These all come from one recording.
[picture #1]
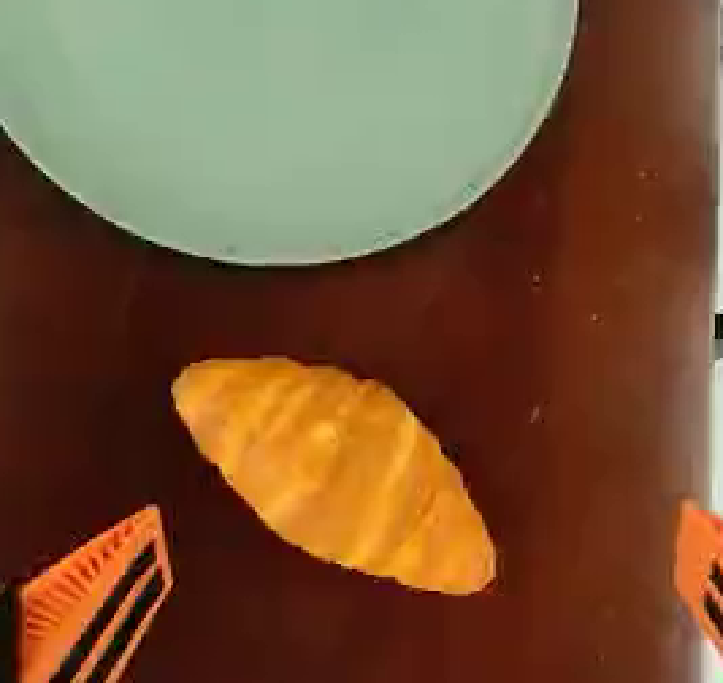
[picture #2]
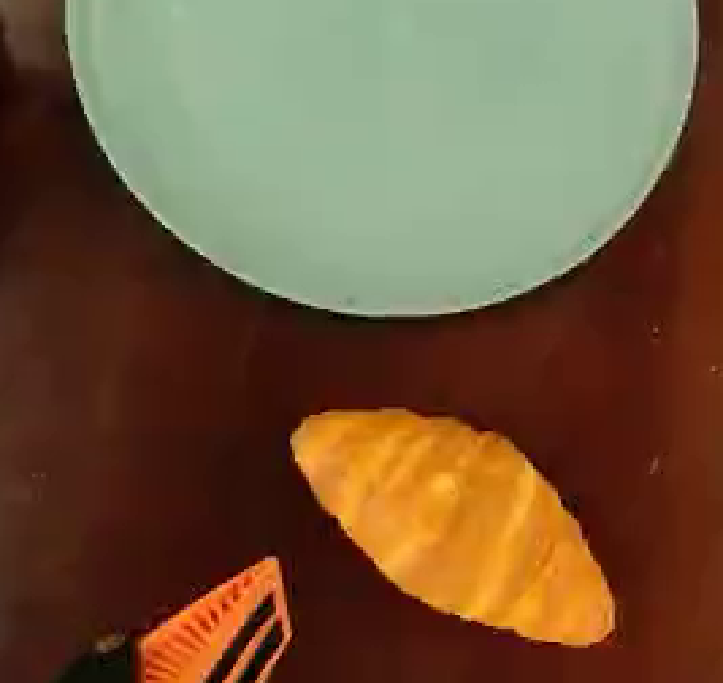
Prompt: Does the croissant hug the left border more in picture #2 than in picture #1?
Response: no

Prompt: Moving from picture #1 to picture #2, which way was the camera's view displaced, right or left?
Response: left

